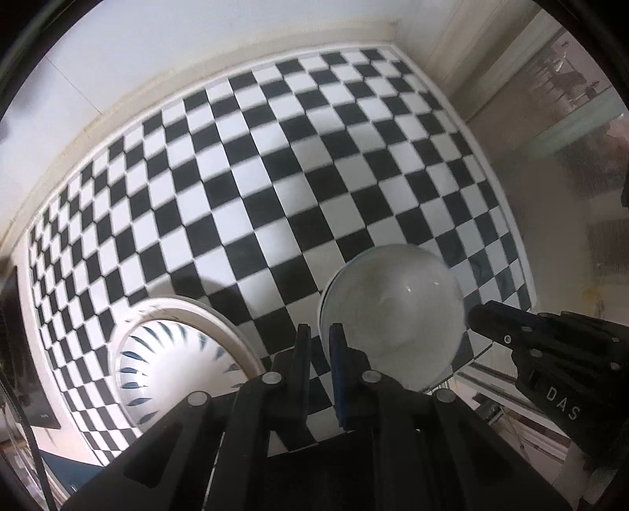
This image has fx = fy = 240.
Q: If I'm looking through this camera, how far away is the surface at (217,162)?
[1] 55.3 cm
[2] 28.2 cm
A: 2
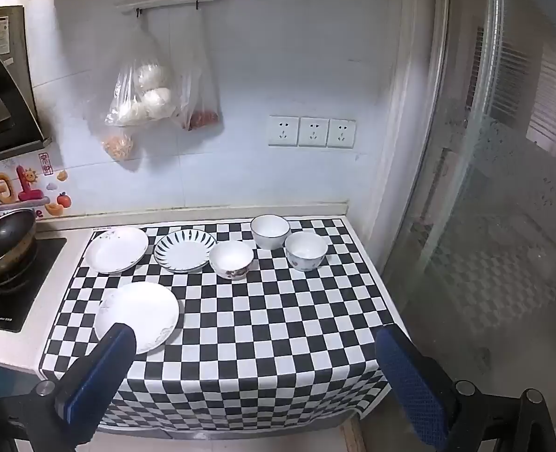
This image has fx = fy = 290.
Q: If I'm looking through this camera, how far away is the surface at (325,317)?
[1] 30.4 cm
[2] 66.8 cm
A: 2
